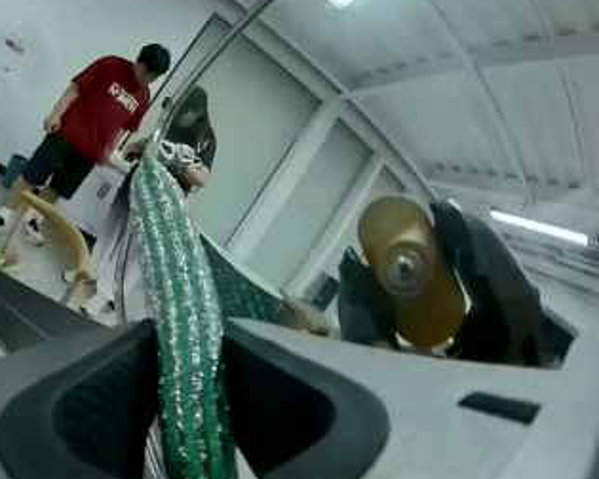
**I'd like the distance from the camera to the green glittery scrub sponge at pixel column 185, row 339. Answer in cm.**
8.6

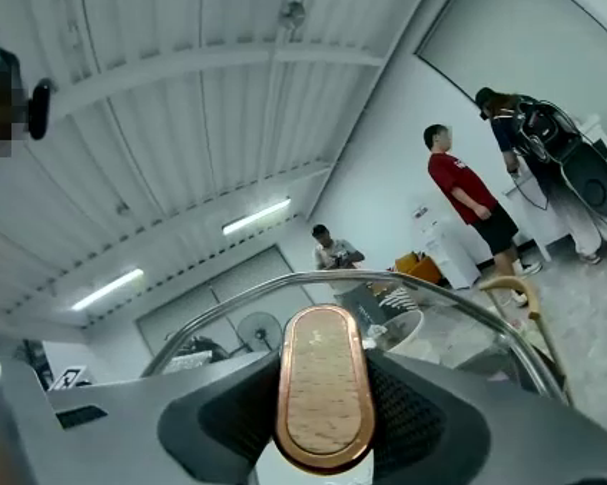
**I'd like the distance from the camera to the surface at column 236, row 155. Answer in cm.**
245.8

